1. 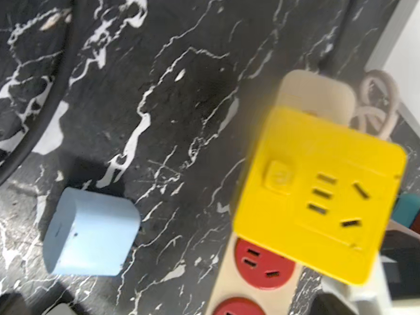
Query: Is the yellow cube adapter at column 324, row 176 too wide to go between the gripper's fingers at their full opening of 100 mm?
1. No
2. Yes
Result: 1. No
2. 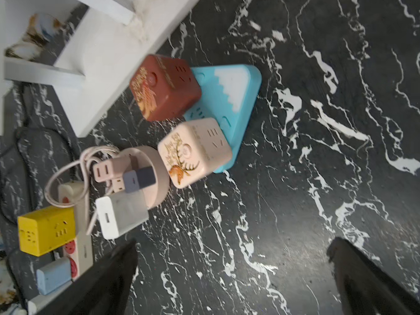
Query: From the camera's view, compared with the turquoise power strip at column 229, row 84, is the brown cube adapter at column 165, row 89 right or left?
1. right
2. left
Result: 2. left
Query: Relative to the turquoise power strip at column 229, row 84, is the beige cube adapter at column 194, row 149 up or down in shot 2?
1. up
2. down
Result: 2. down
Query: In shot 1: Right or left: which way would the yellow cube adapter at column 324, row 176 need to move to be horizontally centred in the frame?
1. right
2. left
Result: 2. left
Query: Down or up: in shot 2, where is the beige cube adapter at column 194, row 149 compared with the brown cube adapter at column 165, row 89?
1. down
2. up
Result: 1. down
